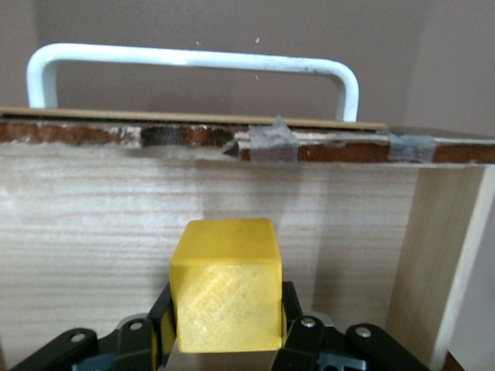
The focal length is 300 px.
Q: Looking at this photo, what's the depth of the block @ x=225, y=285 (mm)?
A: 133 millimeters.
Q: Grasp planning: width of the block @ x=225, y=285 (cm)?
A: 5.0 centimeters.
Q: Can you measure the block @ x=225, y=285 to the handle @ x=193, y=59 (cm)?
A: 10.8 centimeters.
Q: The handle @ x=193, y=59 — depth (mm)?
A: 146 millimeters.
